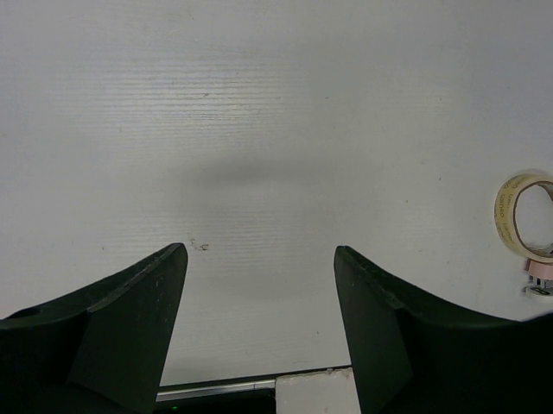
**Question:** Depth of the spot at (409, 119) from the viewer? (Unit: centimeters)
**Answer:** Approx. 30.5 cm

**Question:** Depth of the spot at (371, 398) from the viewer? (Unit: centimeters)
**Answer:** Approx. 9.7 cm

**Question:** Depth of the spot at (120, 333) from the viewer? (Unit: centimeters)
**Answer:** Approx. 8.6 cm

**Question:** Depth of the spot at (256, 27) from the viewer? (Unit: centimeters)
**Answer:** Approx. 26.9 cm

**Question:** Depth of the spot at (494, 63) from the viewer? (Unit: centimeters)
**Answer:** Approx. 30.8 cm

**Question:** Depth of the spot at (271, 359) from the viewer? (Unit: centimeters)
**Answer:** Approx. 33.1 cm

